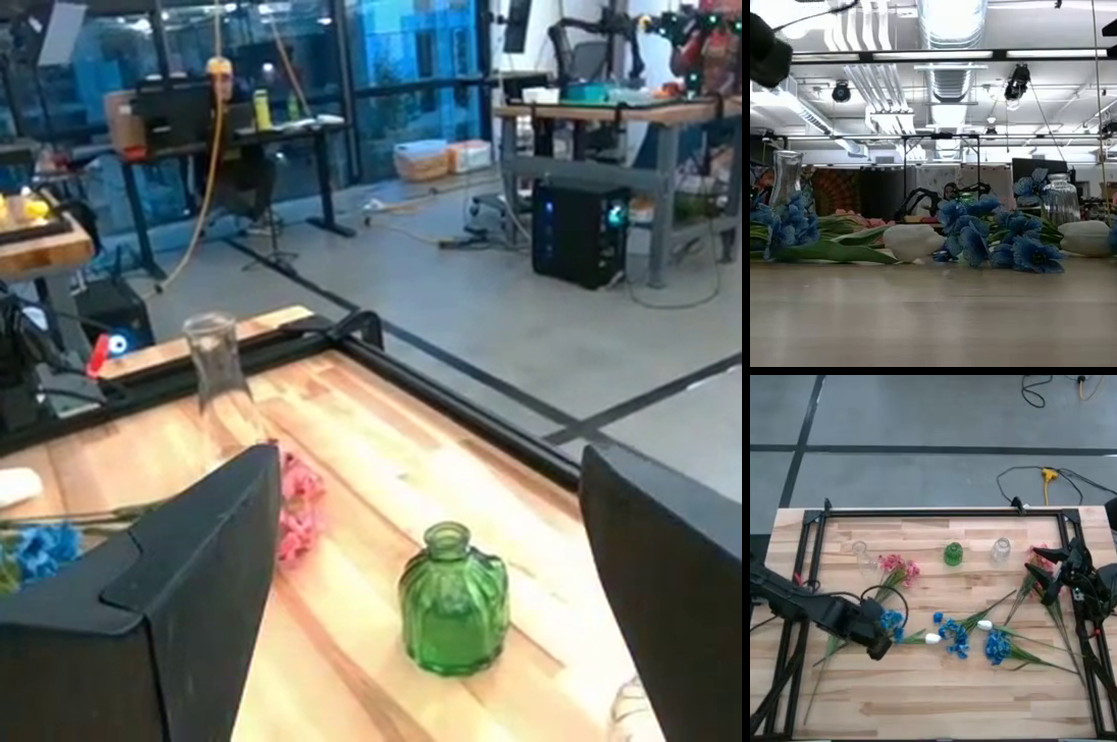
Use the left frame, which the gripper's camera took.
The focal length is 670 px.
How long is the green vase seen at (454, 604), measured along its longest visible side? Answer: 9.0 cm.
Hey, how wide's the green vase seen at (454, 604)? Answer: 6.3 cm.
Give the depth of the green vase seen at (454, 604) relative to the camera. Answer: 37.2 cm.
